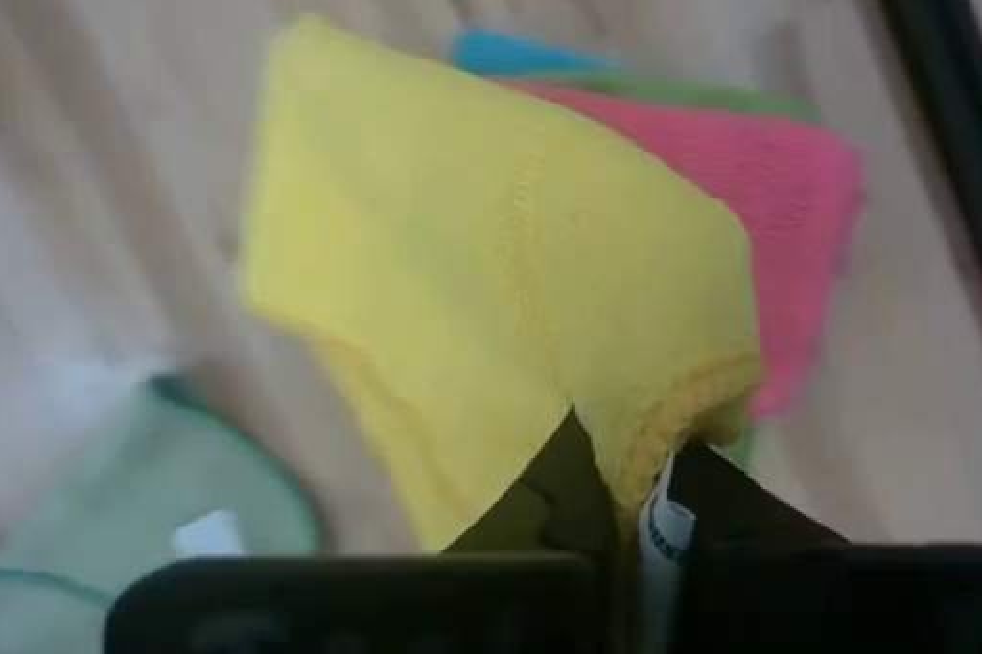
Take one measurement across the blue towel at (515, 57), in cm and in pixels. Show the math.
Real size: about 5.7 cm
Endpoints: (453, 47), (593, 70)
Size in pixels = sqrt((593 - 453)^2 + (70 - 47)^2) = 142 px
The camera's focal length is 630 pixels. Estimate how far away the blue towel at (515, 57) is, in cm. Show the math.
Distance = focal length * real size / size in pixels = 630 * 5.7 / 142 = 25.3 cm
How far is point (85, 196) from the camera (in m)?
0.317
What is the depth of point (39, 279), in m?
0.332
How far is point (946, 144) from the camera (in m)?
0.237
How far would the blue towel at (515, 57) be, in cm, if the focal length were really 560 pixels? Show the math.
Distance = focal length * real size / size in pixels = 560 * 5.7 / 142 = 22.5 cm
